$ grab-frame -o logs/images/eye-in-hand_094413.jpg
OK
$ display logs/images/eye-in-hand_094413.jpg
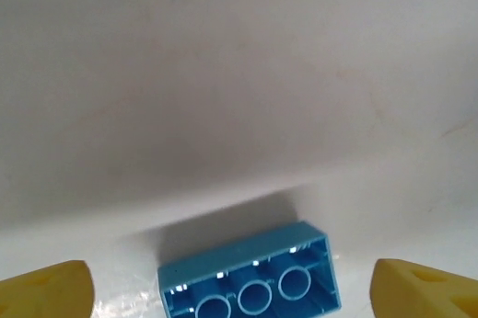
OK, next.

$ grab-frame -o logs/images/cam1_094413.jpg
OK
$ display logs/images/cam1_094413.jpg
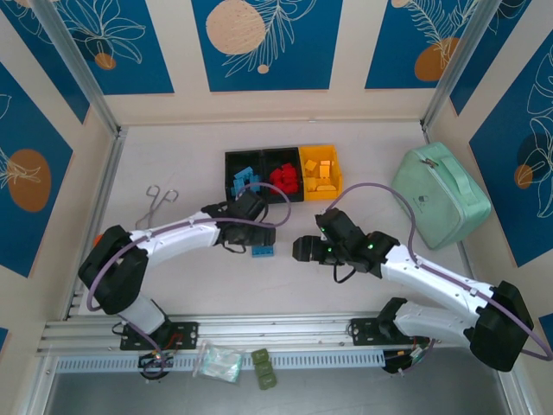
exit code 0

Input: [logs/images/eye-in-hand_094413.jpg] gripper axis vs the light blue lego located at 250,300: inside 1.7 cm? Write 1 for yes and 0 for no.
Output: 0
